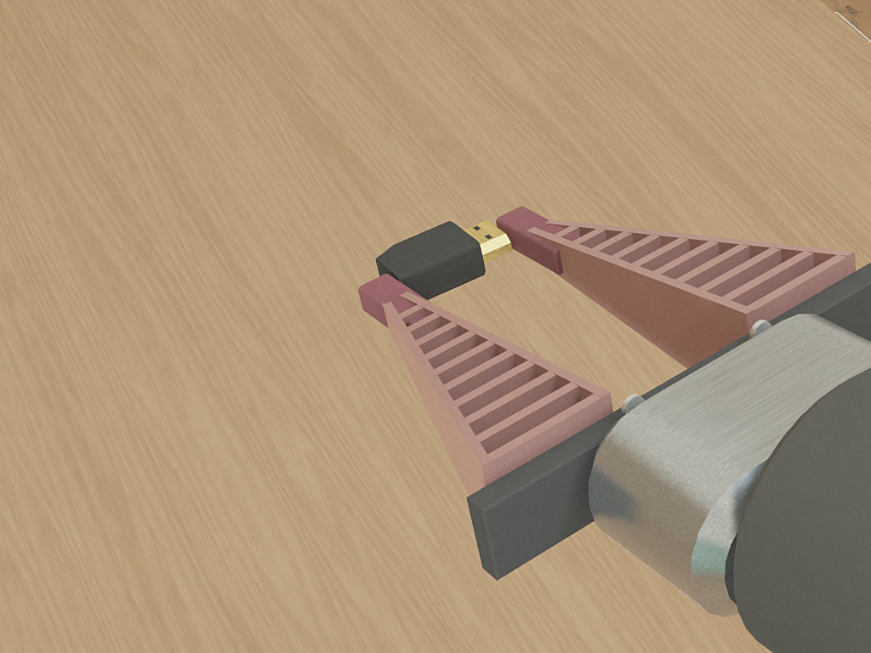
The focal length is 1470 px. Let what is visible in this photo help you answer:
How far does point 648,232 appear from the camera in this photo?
1.158 ft

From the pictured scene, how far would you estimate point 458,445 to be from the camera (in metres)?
0.304

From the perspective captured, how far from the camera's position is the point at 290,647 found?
2.254 feet

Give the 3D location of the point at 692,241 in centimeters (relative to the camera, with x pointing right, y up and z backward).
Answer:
(6.0, 2.0, -34.4)

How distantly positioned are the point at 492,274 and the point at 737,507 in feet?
1.852

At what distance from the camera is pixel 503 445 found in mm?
293

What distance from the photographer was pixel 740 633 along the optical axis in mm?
672

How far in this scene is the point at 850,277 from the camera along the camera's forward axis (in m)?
0.318

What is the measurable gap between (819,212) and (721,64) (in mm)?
134

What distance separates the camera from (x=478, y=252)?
37.0 cm

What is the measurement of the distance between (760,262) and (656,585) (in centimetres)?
39.0

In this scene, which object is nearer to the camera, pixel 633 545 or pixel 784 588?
pixel 784 588

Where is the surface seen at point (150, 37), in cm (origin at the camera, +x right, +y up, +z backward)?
(-18.8, 19.1, -97.4)

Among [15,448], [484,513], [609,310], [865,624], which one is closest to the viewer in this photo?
[865,624]

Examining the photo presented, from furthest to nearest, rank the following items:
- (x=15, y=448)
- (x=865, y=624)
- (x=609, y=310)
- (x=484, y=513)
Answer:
1. (x=15, y=448)
2. (x=609, y=310)
3. (x=484, y=513)
4. (x=865, y=624)

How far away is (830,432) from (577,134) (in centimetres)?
64.9

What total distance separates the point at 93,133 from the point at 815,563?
75.1 cm

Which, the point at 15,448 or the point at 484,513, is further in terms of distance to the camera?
the point at 15,448

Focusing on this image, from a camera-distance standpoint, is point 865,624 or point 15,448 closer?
point 865,624

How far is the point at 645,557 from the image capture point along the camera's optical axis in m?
0.276

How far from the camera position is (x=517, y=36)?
0.943 meters

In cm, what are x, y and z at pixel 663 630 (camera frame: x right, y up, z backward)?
(10.4, -14.0, -67.6)

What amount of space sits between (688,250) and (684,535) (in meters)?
0.101
